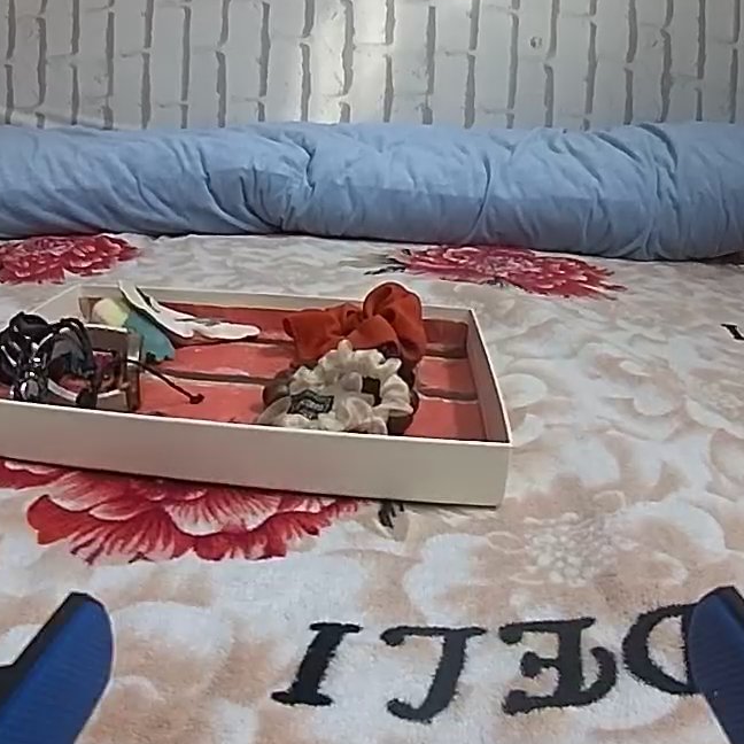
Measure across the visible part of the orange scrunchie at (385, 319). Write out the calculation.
Real span ≈ 9.9 cm
Opposite edges: (284, 323), (423, 323)
Apparent span = 423 − 284 = 139 px
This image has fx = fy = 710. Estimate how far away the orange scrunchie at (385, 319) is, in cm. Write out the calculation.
Distance = focal length × real span ÷ apparent span = 710 × 9.9 ÷ 139 = 50.6 cm
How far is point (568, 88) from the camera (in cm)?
128.8
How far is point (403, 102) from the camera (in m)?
1.296
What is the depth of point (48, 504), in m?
0.308
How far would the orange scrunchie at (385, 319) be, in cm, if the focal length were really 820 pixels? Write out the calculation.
Distance = focal length × real span ÷ apparent span = 820 × 9.9 ÷ 139 = 58.4 cm
